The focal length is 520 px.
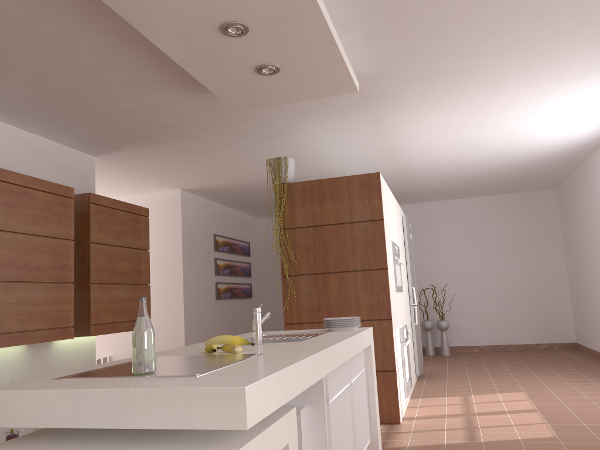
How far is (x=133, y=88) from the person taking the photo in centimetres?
356

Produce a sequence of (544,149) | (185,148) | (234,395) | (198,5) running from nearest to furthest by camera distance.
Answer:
(234,395) → (198,5) → (185,148) → (544,149)

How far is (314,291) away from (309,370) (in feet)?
8.29

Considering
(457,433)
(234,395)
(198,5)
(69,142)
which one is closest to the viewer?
(234,395)

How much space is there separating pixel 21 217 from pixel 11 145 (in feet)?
2.61

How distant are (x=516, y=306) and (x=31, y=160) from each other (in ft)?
23.3

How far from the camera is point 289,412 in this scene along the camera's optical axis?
5.46 ft

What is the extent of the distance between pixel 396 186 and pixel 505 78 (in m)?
3.62

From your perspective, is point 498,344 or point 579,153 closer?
point 579,153

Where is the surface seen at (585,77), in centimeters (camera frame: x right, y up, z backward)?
(211, 109, -385)

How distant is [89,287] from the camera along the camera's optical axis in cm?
430

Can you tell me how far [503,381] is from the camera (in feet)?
18.2

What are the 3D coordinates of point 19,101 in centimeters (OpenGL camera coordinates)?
(-198, 87, -367)

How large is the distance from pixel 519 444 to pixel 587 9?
8.67 feet

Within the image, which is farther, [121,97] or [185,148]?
[185,148]

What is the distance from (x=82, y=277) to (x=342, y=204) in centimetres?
226

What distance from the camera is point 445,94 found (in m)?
4.02

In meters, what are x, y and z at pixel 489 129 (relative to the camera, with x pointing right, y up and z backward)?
(1.81, 0.91, -4.96)

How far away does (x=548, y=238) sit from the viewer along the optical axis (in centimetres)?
822

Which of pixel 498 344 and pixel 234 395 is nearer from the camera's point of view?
pixel 234 395

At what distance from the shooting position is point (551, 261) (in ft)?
26.8

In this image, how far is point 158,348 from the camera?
654cm

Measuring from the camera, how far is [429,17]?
2.87 metres
